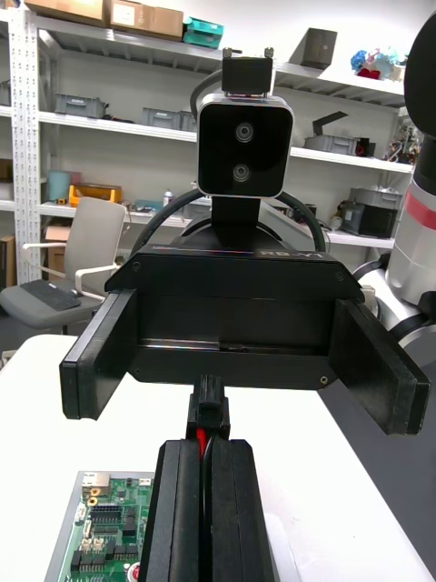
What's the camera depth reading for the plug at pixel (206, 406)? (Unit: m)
0.11
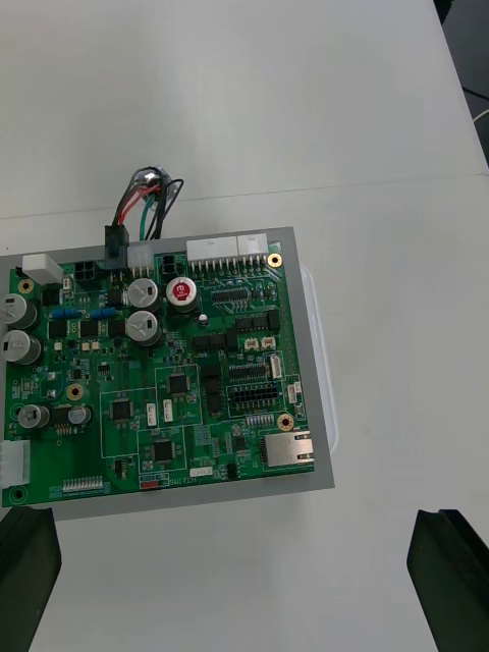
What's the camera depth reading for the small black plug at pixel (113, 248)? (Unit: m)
0.24
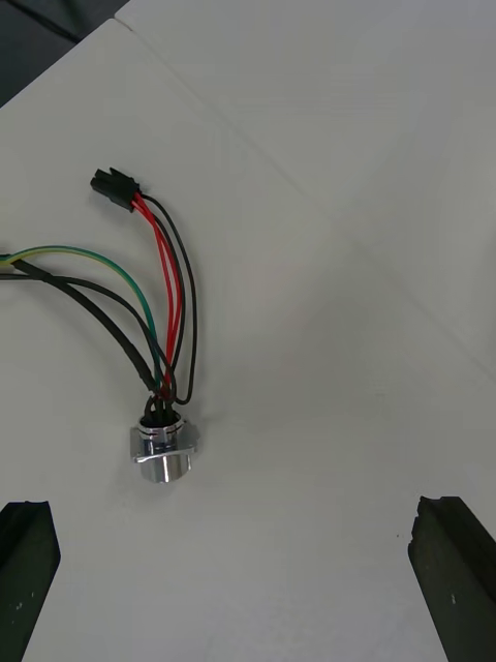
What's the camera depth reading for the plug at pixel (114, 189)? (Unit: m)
0.22
